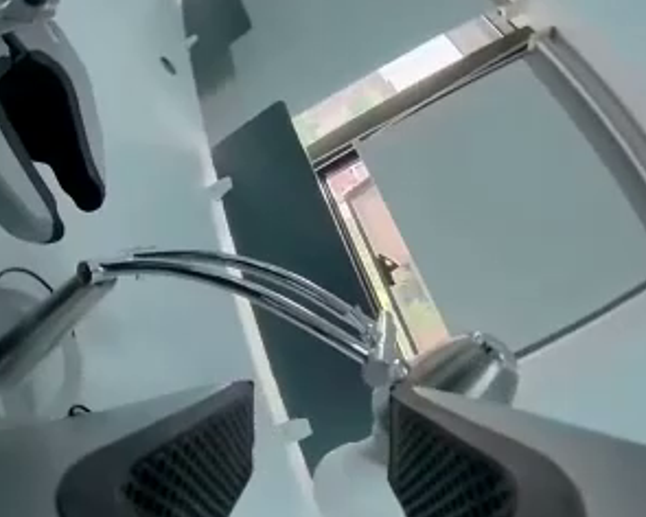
which one is more distant the spot at (99, 42) or the spot at (379, 242)
The spot at (379, 242).
which one is more distant the spot at (128, 261) or the spot at (342, 40)
The spot at (342, 40).
which one is more distant the spot at (456, 220) or the spot at (408, 336)
The spot at (408, 336).
How far does the camera sit from the spot at (520, 215)? Report lengths in centimetres. Roughly is fine.
Approx. 73 centimeters.
How far is the spot at (456, 220) away from the spot at (520, 215)? Report lengths in centimetres. Roughly is fine.
Approx. 16 centimeters.
Length of the straight line joining the spot at (99, 42) and the spot at (379, 242)? Report lengths in centimetres. Roughly is fine.
Approx. 103 centimeters.
I'd like to know the distance between the spot at (128, 261) and the spot at (342, 40). Report lengths in centimetres. Roughly is fine.
Approx. 104 centimeters.
